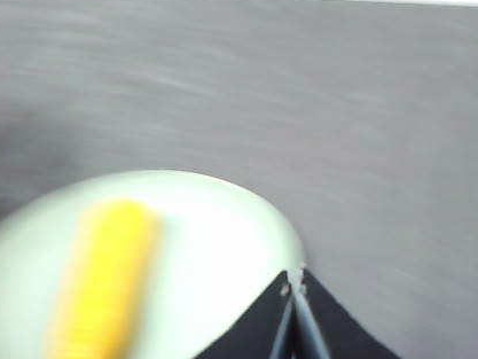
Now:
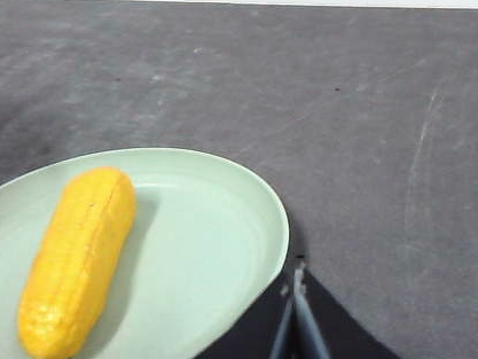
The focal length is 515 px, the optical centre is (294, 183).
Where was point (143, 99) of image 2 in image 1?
[153, 106]
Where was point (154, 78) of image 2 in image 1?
[162, 82]
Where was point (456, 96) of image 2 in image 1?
[456, 108]
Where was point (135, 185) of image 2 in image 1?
[153, 210]
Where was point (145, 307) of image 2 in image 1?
[166, 335]
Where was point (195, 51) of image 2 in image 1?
[201, 50]
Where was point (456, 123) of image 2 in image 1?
[455, 139]
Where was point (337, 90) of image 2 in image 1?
[341, 98]
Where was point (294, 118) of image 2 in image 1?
[299, 131]
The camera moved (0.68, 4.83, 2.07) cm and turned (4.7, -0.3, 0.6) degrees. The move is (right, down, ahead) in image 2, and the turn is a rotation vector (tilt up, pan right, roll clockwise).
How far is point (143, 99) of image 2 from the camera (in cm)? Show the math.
Same point in image 1: (153, 106)
Lens distortion: small
With the camera's turn undone = (153, 106) rotated by (-4.7, 0.3, -0.6) degrees = (157, 150)
Shift in y = 150 - 99 = 51 px
Pixels from centre = 150 - 183 = -33 px
Depth = (focal length * move down - pixels from centre * move ahead) / shift = (515 * 4.83 - (-33) * 2.07) / 51 = (2487.45 - (-68.31)) / 51 = 2555.76 / 51 = 50.1 cm
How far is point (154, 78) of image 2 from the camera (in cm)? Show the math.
Same point in image 1: (162, 82)
Lens distortion: small
With the camera's turn undone = (162, 82) rotated by (-4.7, 0.3, -0.6) degrees = (166, 127)
Shift in y = 127 - 78 = 49 px
Pixels from centre = 127 - 183 = -56 px
Depth = (focal length * move down - pixels from centre * move ahead) / shift = (515 * 4.83 - (-56) * 2.07) / 49 = (2487.45 - (-115.92)) / 49 = 2603.37 / 49 = 53.1 cm
